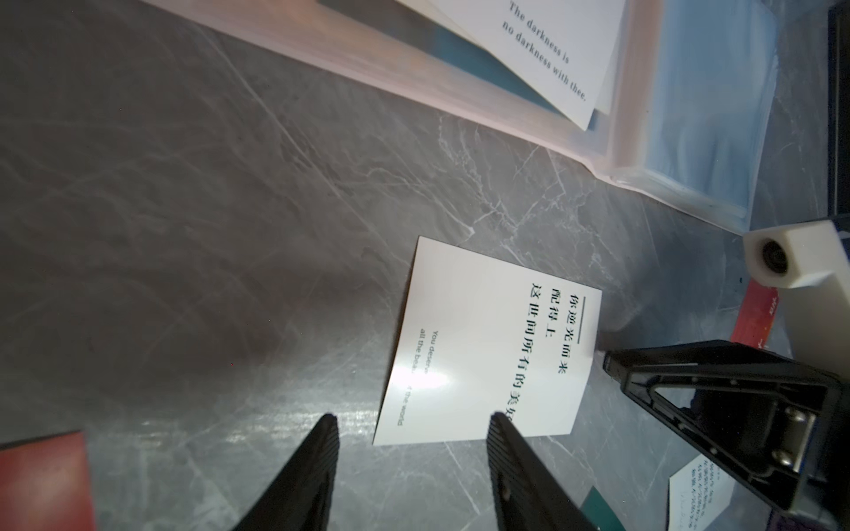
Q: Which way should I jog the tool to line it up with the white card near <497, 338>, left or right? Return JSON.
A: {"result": "right"}
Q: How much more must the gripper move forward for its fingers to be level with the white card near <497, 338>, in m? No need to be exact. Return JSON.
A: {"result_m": 0.07}
